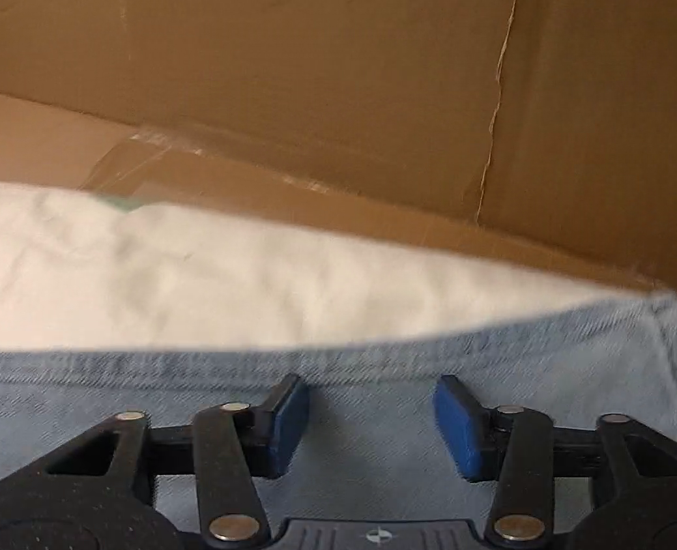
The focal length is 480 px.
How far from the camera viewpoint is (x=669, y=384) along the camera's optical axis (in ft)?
0.40

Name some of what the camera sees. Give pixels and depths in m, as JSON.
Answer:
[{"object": "cardboard wall", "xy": [320, 25], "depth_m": 0.163}]

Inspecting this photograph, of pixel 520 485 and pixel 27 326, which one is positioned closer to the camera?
pixel 520 485

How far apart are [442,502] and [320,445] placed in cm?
3.7

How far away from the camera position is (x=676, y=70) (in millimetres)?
113

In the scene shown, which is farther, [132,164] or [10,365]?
[132,164]

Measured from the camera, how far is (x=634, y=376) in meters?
0.12

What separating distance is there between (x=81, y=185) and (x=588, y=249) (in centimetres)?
27.1

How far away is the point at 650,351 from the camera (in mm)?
127

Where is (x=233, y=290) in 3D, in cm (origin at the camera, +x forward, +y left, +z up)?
(17.7, 4.0, -0.6)

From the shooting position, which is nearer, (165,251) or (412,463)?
(412,463)

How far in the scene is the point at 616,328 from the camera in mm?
133

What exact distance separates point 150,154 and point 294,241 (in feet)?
0.40

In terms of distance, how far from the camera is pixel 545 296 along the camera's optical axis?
164 millimetres

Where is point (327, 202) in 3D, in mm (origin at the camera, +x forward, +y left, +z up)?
(221, 5, 34)

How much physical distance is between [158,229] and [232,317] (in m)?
0.06

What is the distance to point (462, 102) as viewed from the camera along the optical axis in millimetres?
162

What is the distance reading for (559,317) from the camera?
13.6 centimetres
